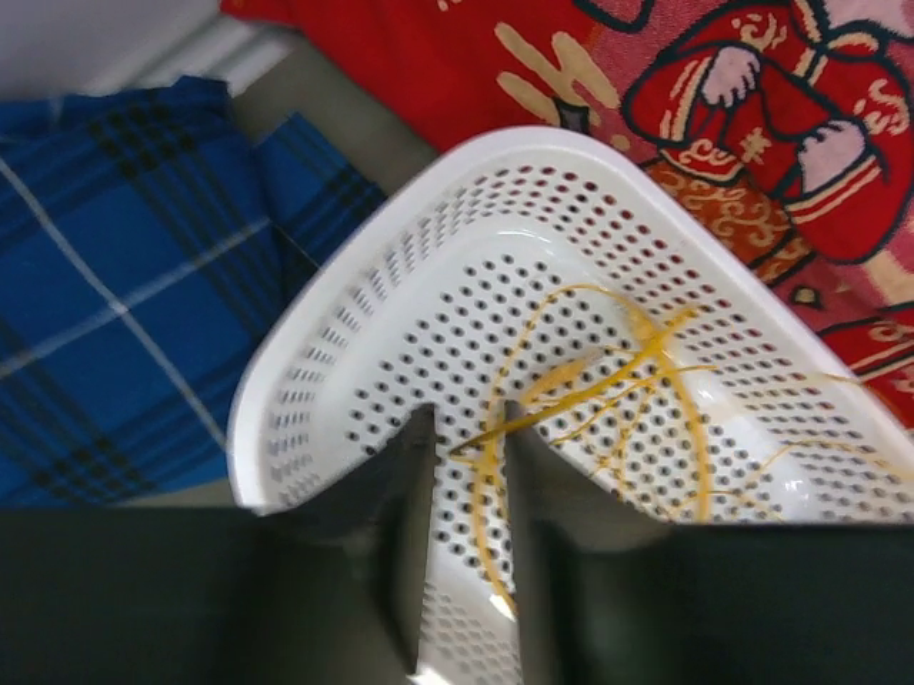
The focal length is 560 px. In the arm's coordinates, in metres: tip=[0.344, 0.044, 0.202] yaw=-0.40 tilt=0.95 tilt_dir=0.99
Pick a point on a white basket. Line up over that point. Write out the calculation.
White basket: at (414, 313)
Going straight down, the gripper lands at: (396, 394)
Offset right in the picture ≈ 0.011 m
Offset up in the picture ≈ 0.047 m
Picture right, in the arm's axes = (cos(yaw), sin(yaw)) = (cos(-0.40), sin(-0.40)) = (0.921, -0.389)
Picture up, in the arm's axes = (-sin(yaw), cos(yaw)) = (0.389, 0.921)
Move = offset right × picture right + offset up × picture up = 0.011 × (0.921, -0.389) + 0.047 × (0.389, 0.921) = (0.028, 0.039) m
New position = tip + move = (0.344, 0.044) + (0.028, 0.039) = (0.372, 0.083) m
Distance to move = √(0.028² + 0.039²) = 0.048 m
Lined up before moving (within 0.02 m)? 0.048 ≥ 0.02, so no
